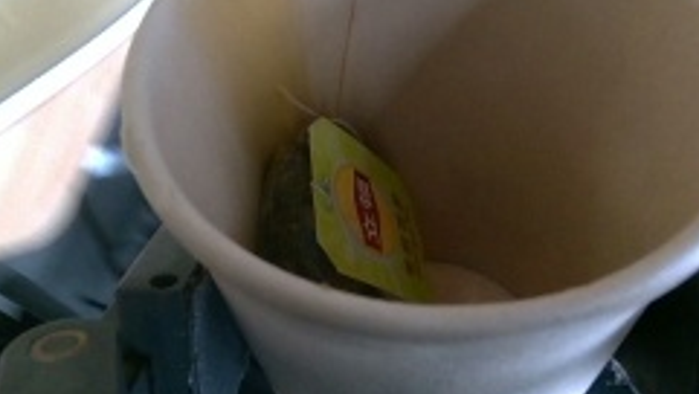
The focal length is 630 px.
> Find the distance between the surface at (x=509, y=76) and the camera.
1) 10.8 cm 2) 7.4 cm 3) 5.0 cm 4) 15.9 cm
1
> Which is further off, the surface at (x=262, y=56) or the surface at (x=471, y=128)?
1) the surface at (x=471, y=128) 2) the surface at (x=262, y=56)
1
> Which sits closer to the camera, the surface at (x=143, y=296) or the surface at (x=317, y=97), in this frame?
1) the surface at (x=143, y=296) 2) the surface at (x=317, y=97)
1
> the depth at the surface at (x=549, y=50)?
1) 3.0 cm 2) 9.5 cm 3) 5.4 cm 4) 16.8 cm
2
> Checking: how far is the surface at (x=326, y=47) from my camera right now?
1) 51.1 cm 2) 10.7 cm 3) 4.9 cm 4) 23.4 cm
2
